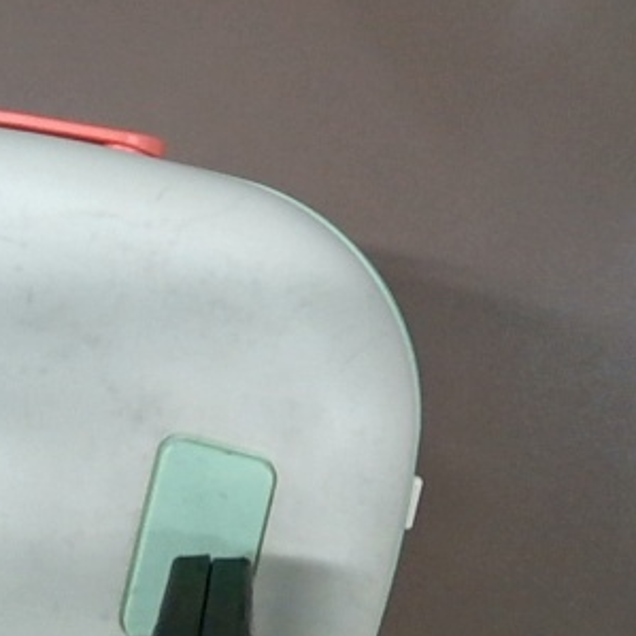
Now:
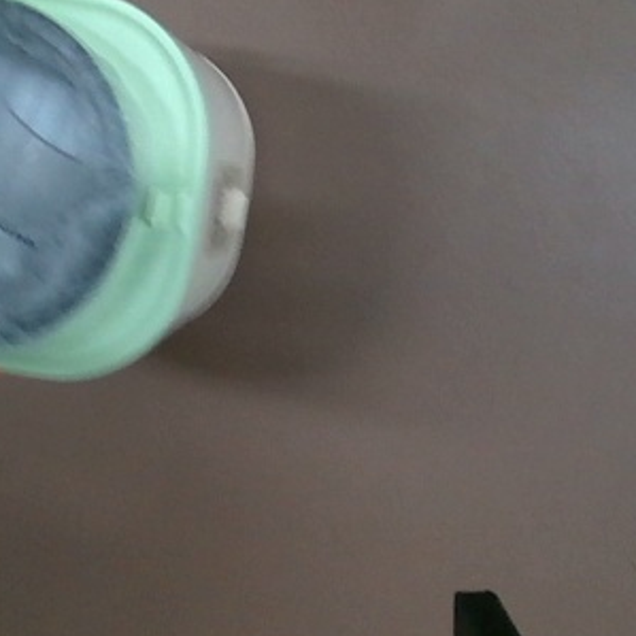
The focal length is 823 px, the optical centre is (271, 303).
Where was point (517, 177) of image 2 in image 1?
out of view
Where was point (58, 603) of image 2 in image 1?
out of view
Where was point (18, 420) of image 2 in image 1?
out of view
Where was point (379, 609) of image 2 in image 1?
out of view
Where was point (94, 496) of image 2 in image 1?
out of view
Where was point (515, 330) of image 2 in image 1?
out of view
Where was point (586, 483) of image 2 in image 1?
out of view
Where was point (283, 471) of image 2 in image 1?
out of view
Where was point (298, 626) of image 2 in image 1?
out of view
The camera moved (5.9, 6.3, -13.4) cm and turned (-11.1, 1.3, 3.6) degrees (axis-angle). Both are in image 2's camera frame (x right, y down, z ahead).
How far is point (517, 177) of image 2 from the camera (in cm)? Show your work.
Same point in image 1: out of view, so can't triangulate
Estimated depth ≈ 45.8 cm
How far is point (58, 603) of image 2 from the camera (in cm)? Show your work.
Same point in image 1: out of view, so can't triangulate
Estimated depth ≈ 54.3 cm
